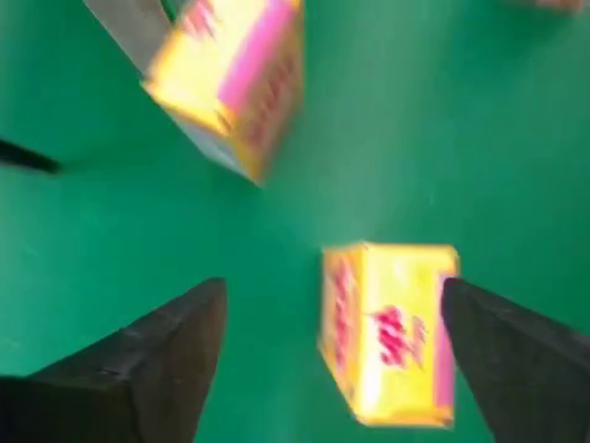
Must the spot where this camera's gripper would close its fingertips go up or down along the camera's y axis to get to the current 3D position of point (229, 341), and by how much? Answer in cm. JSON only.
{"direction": "down", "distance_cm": 6.4}

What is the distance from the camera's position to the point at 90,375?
0.188 feet

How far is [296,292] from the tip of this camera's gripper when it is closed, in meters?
0.177

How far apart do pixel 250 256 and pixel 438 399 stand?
163mm

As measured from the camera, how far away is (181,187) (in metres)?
0.289

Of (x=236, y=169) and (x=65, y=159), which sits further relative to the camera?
(x=65, y=159)

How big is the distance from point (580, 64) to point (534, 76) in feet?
0.127

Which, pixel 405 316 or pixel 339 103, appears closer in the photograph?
pixel 405 316

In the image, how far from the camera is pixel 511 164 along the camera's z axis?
0.961 ft

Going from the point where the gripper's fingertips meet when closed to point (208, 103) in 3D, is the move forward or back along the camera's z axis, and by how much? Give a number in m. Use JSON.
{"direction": "forward", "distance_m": 0.056}

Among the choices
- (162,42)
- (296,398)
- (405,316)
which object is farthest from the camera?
(296,398)

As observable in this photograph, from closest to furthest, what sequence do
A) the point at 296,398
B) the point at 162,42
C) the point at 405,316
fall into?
the point at 405,316, the point at 162,42, the point at 296,398

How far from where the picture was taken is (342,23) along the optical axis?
302 mm

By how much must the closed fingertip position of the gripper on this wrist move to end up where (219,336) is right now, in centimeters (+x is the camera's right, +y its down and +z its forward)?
(-3.0, 0.9, -1.0)

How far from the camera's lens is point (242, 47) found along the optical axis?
0.167m

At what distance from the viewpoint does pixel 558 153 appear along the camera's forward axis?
294 millimetres

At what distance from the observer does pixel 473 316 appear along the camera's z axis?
0.293 ft

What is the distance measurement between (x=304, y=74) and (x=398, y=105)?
74 millimetres

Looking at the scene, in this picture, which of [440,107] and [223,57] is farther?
[440,107]

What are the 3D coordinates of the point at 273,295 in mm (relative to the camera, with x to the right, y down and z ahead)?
(-15, 53, 283)

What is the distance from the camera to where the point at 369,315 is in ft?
0.518

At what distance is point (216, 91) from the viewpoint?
0.540ft

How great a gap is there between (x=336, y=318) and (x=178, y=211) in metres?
0.141

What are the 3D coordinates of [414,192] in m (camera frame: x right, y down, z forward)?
(0.088, -0.021, 0.290)

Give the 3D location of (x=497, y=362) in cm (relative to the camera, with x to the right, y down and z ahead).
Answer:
(4.2, 2.9, 8.1)

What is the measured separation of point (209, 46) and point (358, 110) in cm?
15.4

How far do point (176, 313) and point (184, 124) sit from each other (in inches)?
5.20
